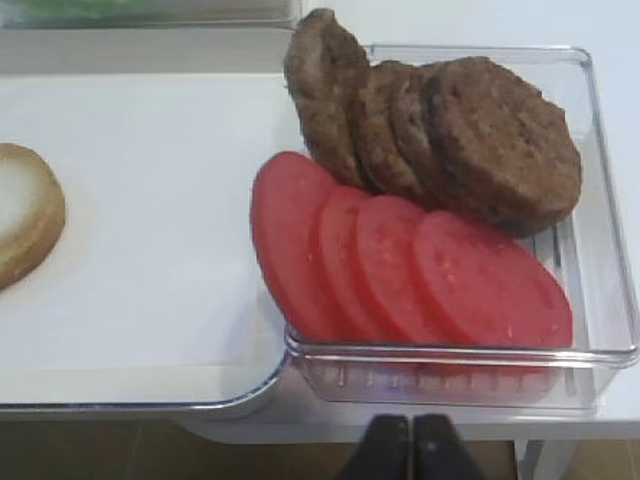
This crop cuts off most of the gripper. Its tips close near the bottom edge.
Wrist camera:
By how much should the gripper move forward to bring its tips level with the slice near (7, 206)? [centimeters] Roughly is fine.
23 cm

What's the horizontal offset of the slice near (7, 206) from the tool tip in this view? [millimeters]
190 mm left

